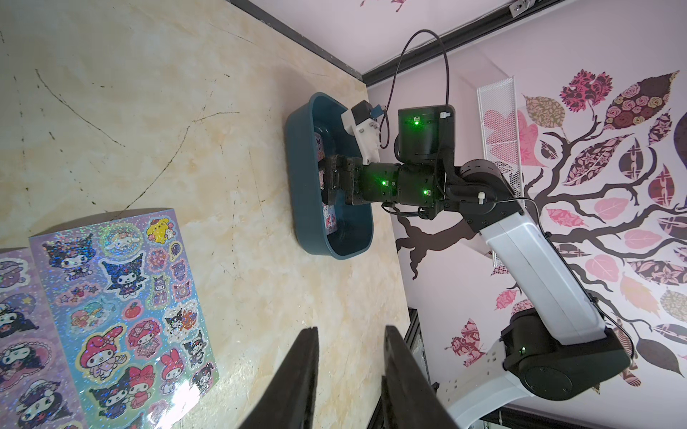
Query: Lateral offset direction of the dark teal storage box at <301, 126> relative to the TCP: left or right?
Result: Confirmed: left.
Query: find the forward offset of the dark teal storage box at <301, 126> from the fingertips along the tool axis
Result: About 11.4 inches, forward only.
